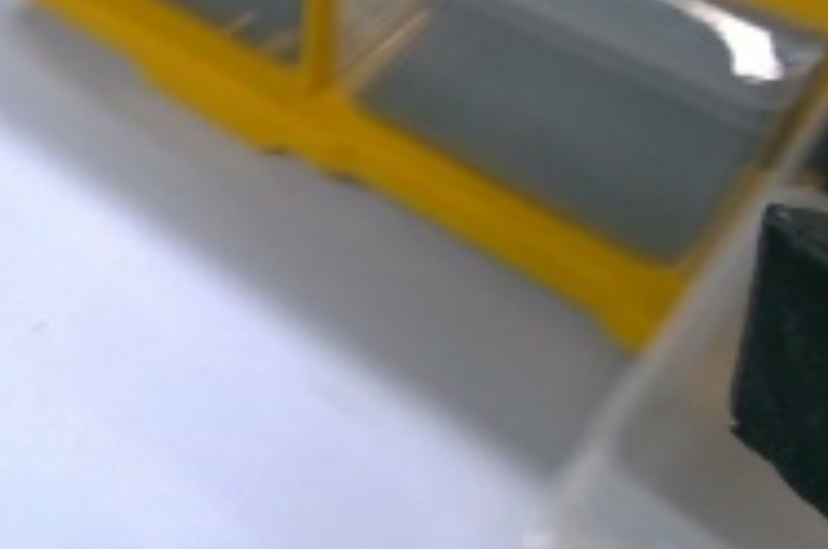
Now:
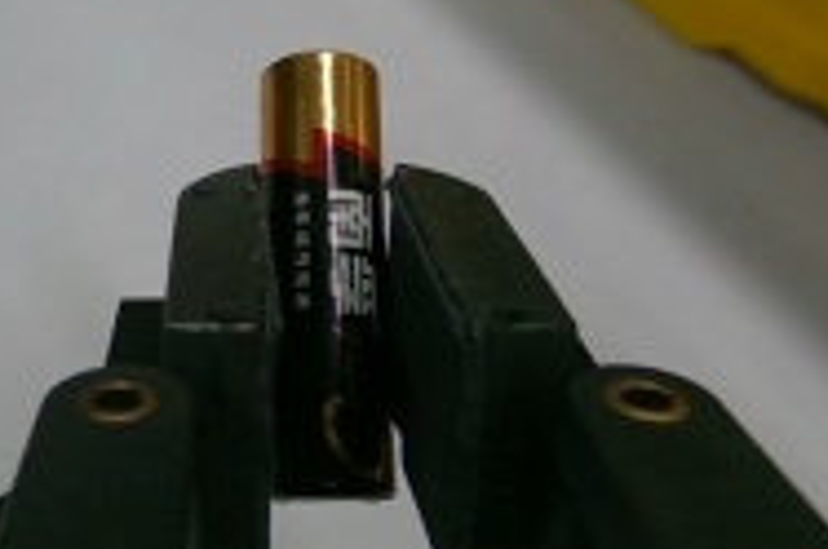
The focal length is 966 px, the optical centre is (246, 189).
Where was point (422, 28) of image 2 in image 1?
[50, 186]
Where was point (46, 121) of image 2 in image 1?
out of view
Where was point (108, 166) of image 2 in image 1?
out of view
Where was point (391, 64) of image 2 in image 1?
[25, 221]
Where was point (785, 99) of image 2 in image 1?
[336, 176]
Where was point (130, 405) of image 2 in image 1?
on the gripper
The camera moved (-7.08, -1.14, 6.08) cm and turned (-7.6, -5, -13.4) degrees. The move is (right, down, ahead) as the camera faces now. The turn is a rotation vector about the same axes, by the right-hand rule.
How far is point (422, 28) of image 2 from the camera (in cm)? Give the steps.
In image 1: (50, 186)
Lens distortion: small
With the camera's turn undone = (50, 186) rotated by (7.6, 5, 13.4) degrees = (155, 23)
Shift in x = 155 - 422 = -267 px
Pixels from centre = 155 - 246 = -91 px
Depth = (focal length * move right - pixels from centre * move ahead) / shift = (966 * (-7.08) - (-91) * 6.08) / (-267) = (-6839.28 - (-553.28)) / (-267) = -6286 / (-267) = 23.5 cm
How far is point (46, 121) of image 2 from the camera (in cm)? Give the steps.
In image 1: out of view, so can't triangulate
Depth by eye ≈ 21.0 cm
